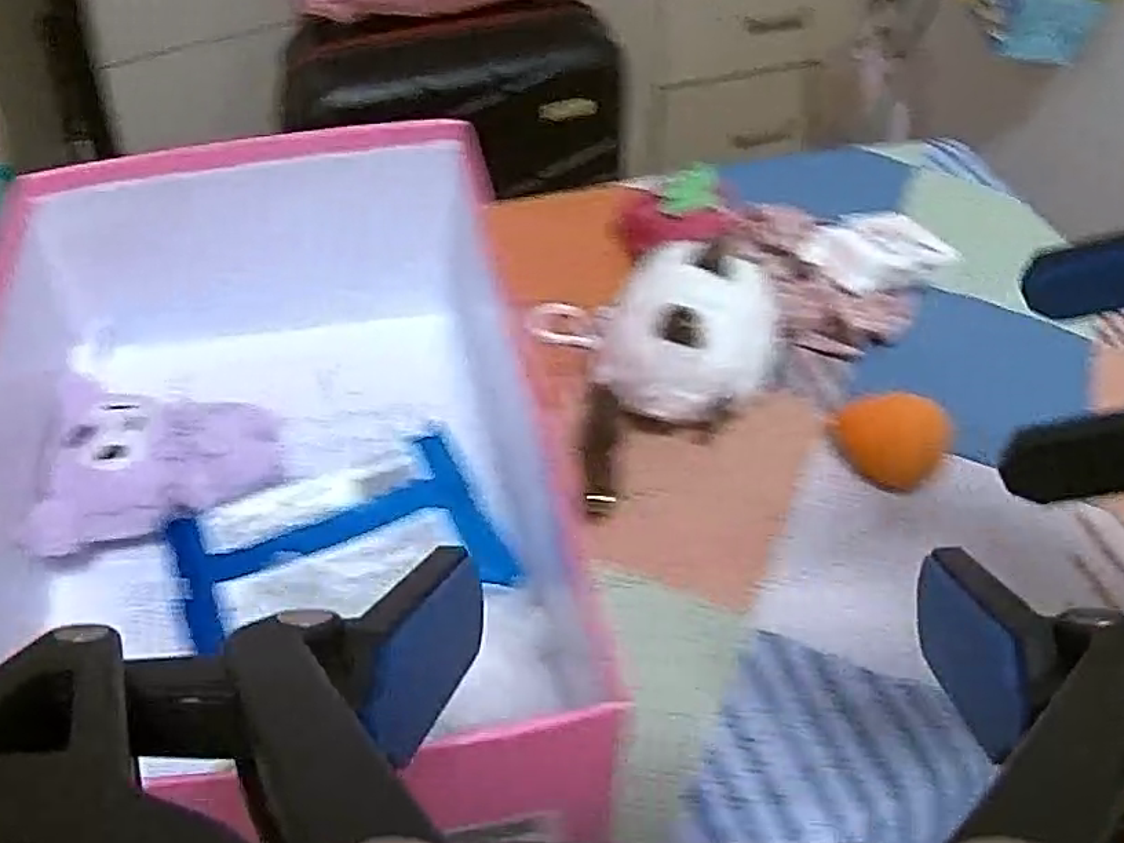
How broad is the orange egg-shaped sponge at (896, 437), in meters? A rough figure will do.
0.05 m

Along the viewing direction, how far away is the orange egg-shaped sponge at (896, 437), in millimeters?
424 mm

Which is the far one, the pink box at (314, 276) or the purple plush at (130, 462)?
The pink box

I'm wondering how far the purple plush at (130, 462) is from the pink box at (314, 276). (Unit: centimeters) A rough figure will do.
13 cm

